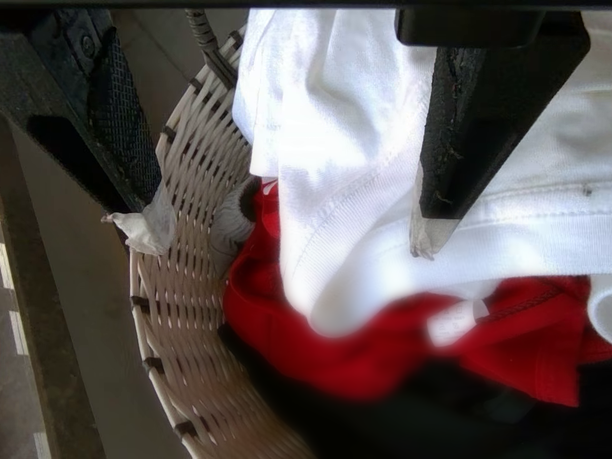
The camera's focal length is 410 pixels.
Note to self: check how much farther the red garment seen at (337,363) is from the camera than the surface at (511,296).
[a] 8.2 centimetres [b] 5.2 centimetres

b

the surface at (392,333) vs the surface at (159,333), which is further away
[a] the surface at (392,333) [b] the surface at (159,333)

b

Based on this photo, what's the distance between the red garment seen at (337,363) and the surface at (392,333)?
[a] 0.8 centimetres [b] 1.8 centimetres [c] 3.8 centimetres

c

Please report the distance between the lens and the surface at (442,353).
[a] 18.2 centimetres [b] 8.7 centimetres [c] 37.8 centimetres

a

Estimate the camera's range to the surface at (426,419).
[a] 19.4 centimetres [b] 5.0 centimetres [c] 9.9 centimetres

a

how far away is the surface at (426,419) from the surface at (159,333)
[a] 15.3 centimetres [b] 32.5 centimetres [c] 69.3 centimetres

a

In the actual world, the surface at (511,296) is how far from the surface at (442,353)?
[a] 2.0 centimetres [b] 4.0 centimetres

b

